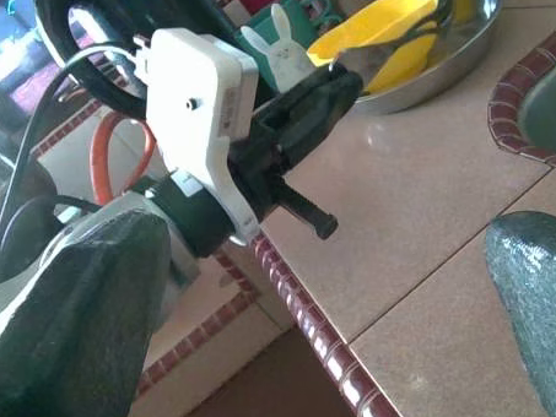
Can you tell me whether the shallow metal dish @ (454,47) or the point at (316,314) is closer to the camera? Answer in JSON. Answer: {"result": "point at (316,314)"}
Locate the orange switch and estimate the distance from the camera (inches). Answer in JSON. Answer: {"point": null, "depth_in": null}
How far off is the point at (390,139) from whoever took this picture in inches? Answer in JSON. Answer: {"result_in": 14.2}
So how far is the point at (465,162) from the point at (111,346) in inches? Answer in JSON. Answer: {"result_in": 10.2}
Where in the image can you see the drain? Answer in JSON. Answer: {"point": null}
